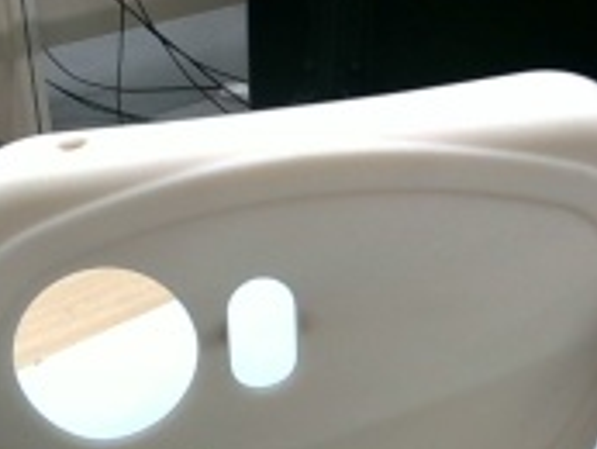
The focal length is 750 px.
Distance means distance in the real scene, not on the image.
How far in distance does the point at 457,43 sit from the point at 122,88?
3.755 feet

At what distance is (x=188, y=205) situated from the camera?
7.1cm

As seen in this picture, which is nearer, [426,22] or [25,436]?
[25,436]

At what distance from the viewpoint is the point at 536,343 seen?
8.9cm

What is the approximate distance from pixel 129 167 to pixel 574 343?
55 millimetres

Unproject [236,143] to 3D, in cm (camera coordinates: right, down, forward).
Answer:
(-0.6, -0.8, 7.2)

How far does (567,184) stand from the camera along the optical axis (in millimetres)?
80

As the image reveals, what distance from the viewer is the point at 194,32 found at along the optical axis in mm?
2489

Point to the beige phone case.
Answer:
(291, 326)

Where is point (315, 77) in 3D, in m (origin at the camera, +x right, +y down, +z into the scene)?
(0.031, -0.300, 1.520)

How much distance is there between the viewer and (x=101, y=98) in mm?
2090

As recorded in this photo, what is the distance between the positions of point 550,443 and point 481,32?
1.244 m

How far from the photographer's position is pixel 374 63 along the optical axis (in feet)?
4.900

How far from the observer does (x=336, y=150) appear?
0.073 metres

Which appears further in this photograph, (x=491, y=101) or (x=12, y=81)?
(x=12, y=81)

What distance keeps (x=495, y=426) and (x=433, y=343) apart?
1.5 centimetres

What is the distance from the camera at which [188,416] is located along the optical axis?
0.271ft

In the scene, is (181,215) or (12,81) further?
(12,81)
